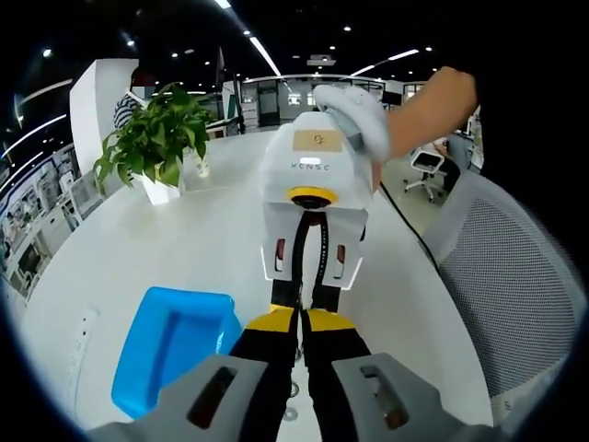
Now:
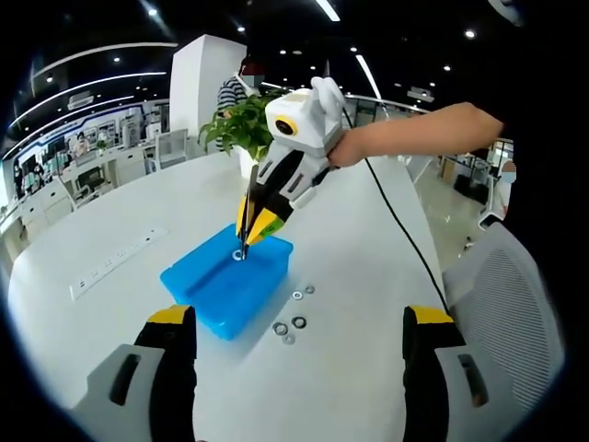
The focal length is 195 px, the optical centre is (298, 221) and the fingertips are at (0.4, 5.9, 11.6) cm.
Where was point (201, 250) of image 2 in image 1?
[134, 331]
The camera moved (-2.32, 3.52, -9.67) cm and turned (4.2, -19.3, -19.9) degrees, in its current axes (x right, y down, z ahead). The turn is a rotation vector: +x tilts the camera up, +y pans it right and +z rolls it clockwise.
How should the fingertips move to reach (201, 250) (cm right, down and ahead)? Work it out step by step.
Match in image 1: (134, 331)
Lens distortion: too large to triangulate
Depth ≈ 26.6 cm
Right of the camera ≈ -14.7 cm
Down from the camera ≈ 4.3 cm
From the fingertips = (right, down, depth) − fingertips = (-14.7, 4.3, 26.6) − (0.4, 5.9, 11.6) = (-15.1, -1.6, 15.0) cm
Would the fingertips close on that exact spot? no
